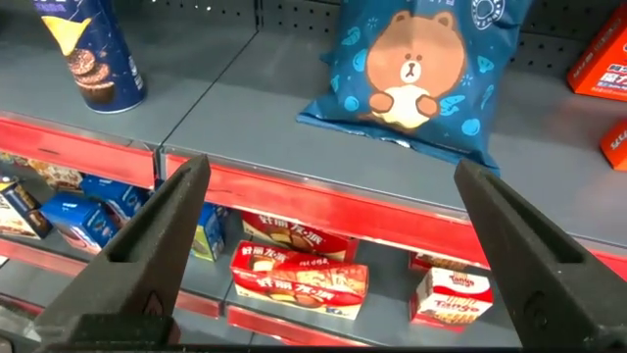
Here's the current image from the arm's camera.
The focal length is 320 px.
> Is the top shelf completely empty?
No, there are several items on it.
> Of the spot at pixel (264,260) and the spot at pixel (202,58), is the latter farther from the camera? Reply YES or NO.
NO
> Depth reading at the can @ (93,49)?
30.8 centimeters
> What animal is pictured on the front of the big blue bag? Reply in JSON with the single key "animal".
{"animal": "bear"}
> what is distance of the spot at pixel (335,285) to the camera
54.8 centimeters
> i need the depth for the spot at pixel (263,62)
45.3 centimeters
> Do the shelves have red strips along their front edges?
Yes, they do.
